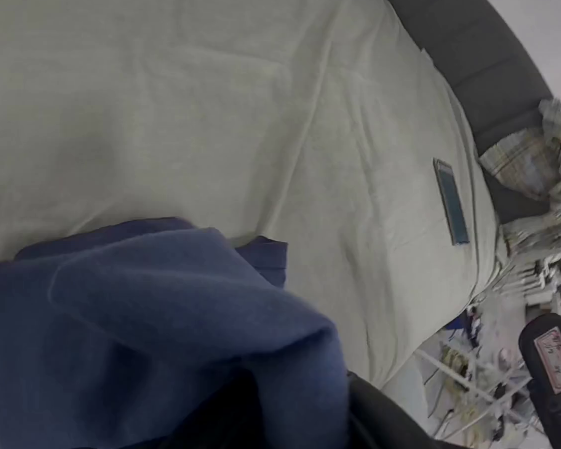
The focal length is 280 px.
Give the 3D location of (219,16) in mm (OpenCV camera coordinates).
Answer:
(-68, -226, 253)

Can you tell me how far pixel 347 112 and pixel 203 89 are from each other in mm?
189

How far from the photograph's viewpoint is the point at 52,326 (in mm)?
102

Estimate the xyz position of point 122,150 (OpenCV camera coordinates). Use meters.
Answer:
(-0.106, -0.050, 0.168)

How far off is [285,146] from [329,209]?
2.84 inches

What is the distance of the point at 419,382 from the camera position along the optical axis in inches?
13.27

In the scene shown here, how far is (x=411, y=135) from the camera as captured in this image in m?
0.43

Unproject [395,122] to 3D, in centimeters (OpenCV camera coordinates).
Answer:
(17.8, -16.1, 40.6)

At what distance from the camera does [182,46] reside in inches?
8.50

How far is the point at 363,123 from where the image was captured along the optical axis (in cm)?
34.9

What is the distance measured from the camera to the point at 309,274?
231 millimetres

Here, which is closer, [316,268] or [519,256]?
[316,268]

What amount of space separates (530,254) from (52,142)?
88.0cm

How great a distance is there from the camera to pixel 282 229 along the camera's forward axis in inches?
8.91

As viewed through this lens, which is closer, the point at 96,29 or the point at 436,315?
the point at 96,29

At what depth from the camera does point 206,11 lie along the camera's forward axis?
243mm

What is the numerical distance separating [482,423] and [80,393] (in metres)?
2.39

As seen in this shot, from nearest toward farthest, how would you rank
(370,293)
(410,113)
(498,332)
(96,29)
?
(96,29)
(370,293)
(410,113)
(498,332)

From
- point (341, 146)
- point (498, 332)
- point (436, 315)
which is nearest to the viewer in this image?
point (341, 146)

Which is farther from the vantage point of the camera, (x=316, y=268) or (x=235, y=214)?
(x=316, y=268)

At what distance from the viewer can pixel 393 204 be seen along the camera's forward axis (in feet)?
1.11

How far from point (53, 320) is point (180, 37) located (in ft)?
0.81

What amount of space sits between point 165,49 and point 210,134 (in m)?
0.09
